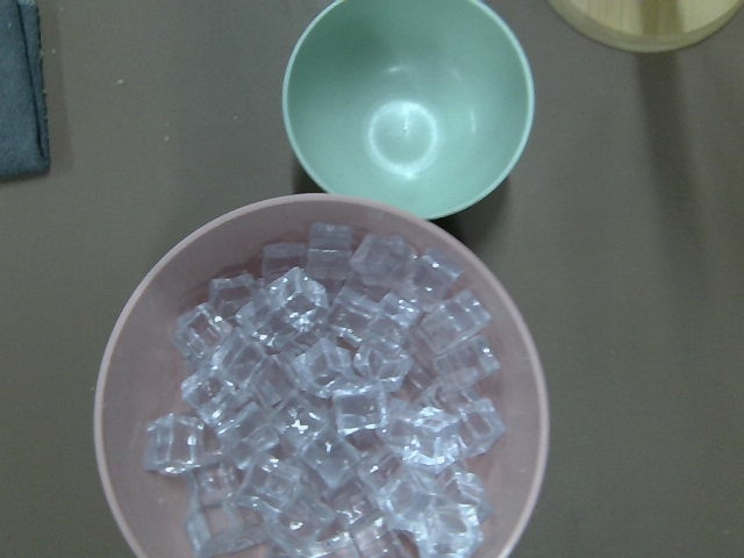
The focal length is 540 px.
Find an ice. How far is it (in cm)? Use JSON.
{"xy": [283, 256], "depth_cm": 28.7}
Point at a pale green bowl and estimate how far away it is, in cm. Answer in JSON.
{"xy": [409, 95], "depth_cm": 34.3}
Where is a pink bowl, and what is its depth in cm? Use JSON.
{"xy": [137, 390], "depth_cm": 26.2}
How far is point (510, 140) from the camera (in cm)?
29.8
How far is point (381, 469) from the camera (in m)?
0.270
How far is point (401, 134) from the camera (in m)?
0.342
